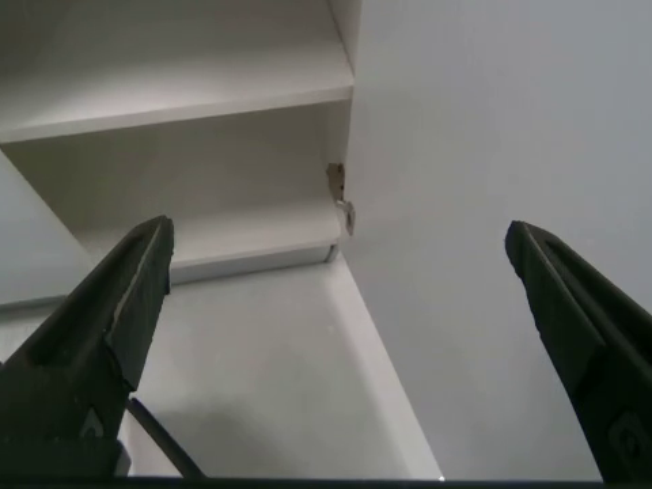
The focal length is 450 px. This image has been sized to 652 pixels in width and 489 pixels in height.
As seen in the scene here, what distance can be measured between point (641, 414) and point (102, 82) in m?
0.542

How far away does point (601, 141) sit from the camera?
195 mm

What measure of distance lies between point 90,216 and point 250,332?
1.058ft

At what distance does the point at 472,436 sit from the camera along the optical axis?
0.423 metres

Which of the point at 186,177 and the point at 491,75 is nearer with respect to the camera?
the point at 491,75

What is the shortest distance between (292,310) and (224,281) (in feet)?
0.426

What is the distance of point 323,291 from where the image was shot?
0.755 meters

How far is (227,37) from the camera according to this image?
51.5 centimetres

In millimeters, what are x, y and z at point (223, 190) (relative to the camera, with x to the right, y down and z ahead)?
(-172, -89, 730)

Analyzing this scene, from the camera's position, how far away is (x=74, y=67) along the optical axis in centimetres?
48.6

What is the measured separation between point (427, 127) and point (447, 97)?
4.1 cm

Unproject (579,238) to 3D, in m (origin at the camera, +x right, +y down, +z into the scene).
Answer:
(0.126, -0.003, 0.224)

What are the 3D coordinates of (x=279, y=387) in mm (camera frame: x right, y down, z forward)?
(-74, 223, 683)

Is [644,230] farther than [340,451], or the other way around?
[340,451]

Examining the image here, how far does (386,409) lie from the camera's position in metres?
0.670

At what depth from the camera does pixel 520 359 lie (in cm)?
30.5

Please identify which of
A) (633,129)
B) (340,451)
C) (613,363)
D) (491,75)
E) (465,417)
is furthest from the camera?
(340,451)

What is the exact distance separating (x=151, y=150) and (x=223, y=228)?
0.213 metres

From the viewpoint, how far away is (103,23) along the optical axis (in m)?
0.524

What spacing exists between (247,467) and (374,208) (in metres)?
0.419

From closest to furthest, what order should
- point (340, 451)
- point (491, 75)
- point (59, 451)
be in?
point (59, 451) → point (491, 75) → point (340, 451)

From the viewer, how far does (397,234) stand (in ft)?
1.545

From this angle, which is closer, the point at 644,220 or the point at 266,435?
the point at 644,220
